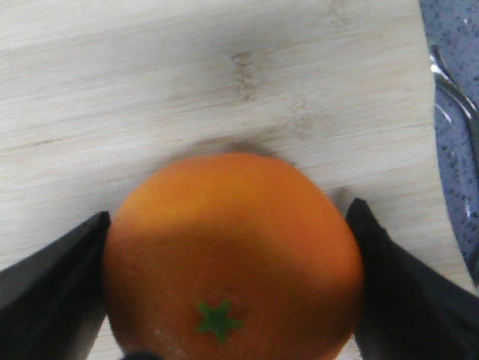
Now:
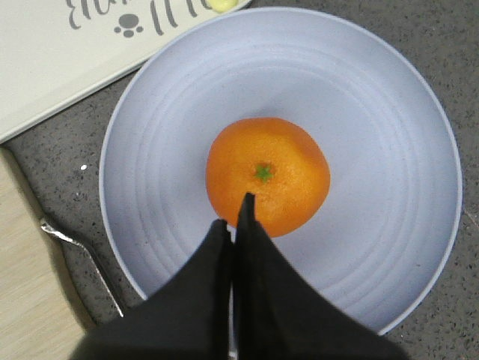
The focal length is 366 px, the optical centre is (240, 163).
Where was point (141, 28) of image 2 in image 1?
out of view
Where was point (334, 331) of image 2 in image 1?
on the gripper
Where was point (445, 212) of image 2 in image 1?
out of view
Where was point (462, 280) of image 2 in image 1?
out of view
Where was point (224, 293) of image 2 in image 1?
on the gripper
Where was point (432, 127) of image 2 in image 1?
out of view
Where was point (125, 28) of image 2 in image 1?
out of view
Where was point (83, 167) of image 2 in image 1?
out of view
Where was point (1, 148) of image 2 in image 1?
out of view
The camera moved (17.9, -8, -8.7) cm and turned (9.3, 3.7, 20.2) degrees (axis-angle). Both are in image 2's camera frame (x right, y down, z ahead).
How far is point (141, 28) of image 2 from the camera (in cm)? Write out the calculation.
Same point in image 1: out of view, so can't triangulate
Estimated depth ≈ 27.9 cm
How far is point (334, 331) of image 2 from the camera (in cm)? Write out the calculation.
Same point in image 1: it moves with the camera, so can't triangulate
Estimated depth ≈ 6.3 cm
